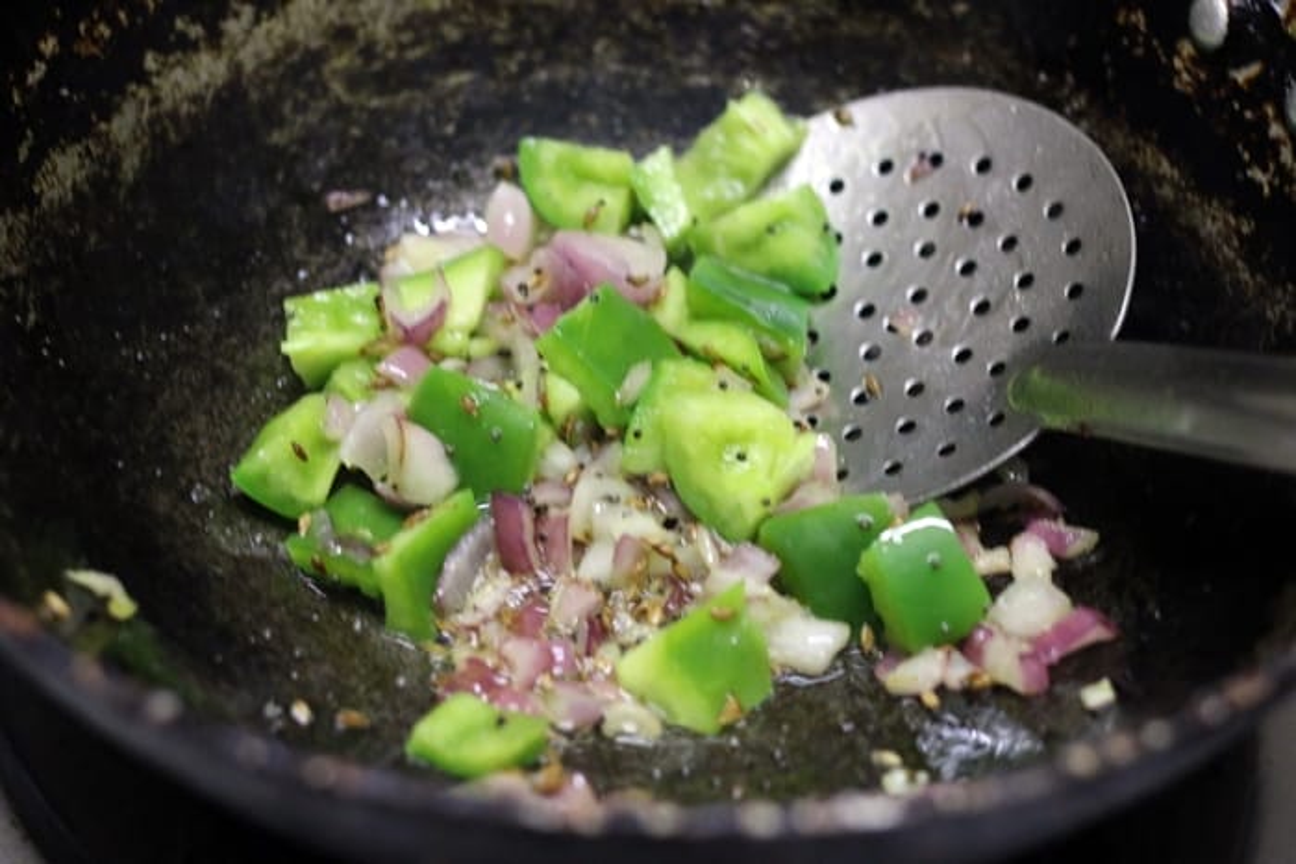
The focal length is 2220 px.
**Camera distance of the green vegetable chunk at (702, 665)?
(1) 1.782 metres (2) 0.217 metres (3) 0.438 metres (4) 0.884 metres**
3

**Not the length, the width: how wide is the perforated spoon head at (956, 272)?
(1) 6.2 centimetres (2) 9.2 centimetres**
2

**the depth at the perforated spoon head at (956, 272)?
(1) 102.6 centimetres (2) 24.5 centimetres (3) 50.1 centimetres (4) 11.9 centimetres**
3

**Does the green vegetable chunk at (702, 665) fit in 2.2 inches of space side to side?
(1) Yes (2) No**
1

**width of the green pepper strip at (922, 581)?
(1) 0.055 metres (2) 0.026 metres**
2

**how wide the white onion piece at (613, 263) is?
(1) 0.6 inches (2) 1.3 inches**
1

